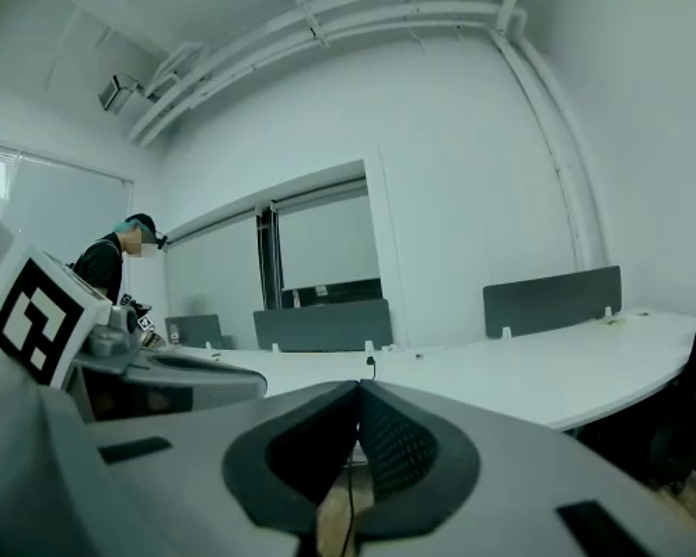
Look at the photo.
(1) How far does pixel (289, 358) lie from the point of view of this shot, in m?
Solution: ~1.028m
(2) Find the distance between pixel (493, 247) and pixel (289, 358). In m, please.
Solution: ~1.161m
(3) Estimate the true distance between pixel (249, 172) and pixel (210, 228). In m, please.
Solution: ~0.615m
